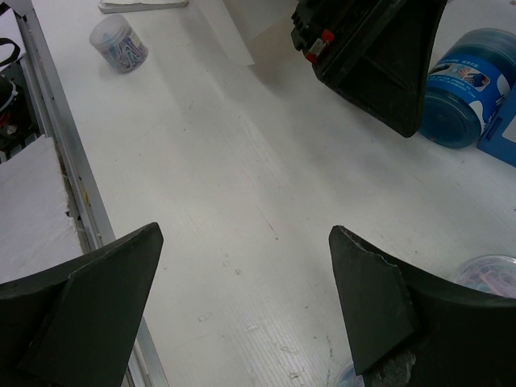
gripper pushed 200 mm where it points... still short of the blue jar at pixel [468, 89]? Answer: No.
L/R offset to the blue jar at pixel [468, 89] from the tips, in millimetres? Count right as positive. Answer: 160
